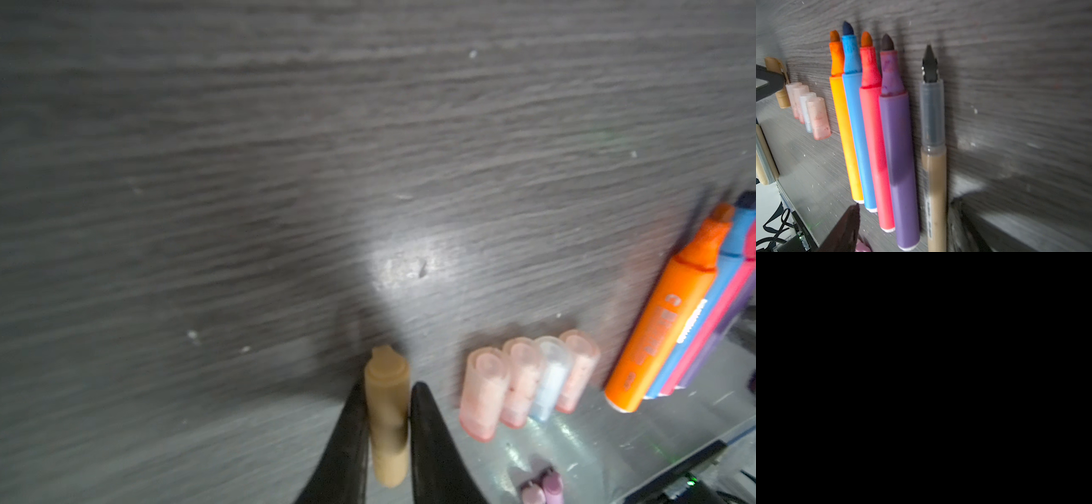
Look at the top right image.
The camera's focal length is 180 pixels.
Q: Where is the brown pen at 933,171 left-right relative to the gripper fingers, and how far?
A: 1.3 centimetres to the right
